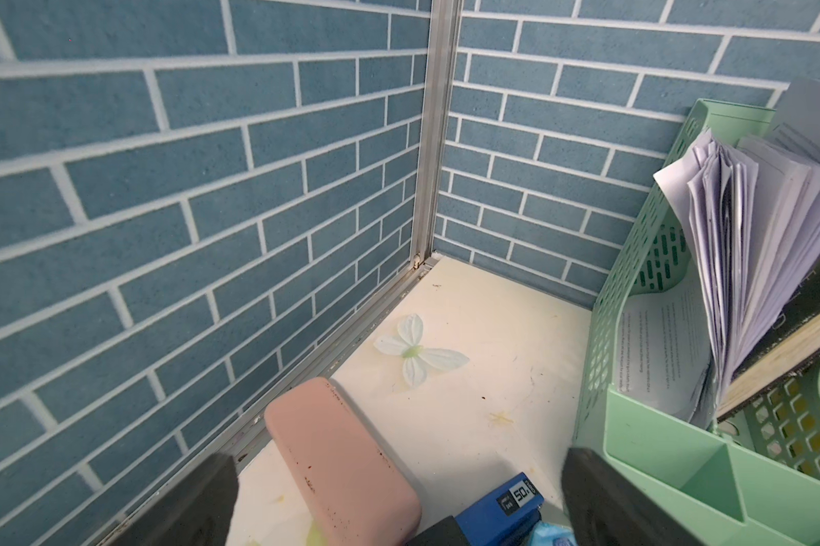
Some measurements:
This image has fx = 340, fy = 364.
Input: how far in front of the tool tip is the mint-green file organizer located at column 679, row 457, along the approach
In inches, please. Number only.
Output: 4.8
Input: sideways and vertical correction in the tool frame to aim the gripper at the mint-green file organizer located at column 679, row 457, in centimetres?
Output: 23.2 right; 17.6 down
